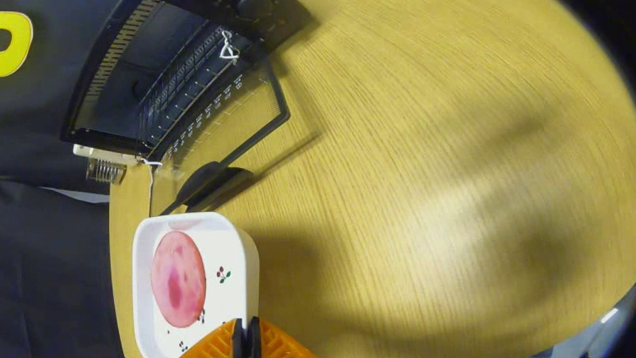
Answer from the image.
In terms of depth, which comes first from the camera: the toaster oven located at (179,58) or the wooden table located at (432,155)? the wooden table
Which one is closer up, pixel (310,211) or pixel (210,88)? pixel (310,211)
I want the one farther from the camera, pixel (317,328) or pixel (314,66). pixel (314,66)
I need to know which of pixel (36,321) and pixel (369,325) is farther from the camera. pixel (36,321)
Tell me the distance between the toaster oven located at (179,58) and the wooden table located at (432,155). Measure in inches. approx. 16.8 inches
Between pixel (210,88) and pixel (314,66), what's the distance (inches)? approx. 4.6 inches
